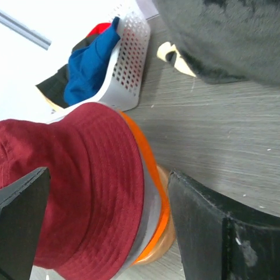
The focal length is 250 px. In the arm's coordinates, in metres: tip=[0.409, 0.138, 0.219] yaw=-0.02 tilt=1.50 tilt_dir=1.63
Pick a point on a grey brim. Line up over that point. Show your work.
Grey brim: at (149, 216)
Where the gripper would land: (251, 232)
Offset right in the image ≈ -0.057 m
Offset up in the image ≈ 0.011 m
Image right, in the arm's axes = (cos(yaw), sin(yaw)) = (cos(-0.02), sin(-0.02)) = (1.000, -0.020)
Image up, in the arm's axes = (-sin(yaw), cos(yaw)) = (0.020, 1.000)
Move = offset right × image right + offset up × image up = -0.057 × (1.000, -0.020) + 0.011 × (0.020, 1.000) = (-0.057, 0.012) m
Goal = tip + move = (0.409, 0.138) + (-0.057, 0.012) = (0.352, 0.150) m
Distance to move = √((-0.057)² + 0.012²) = 0.058 m
Lined up already (within 0.02 m)? 0.058 ≥ 0.02, so no
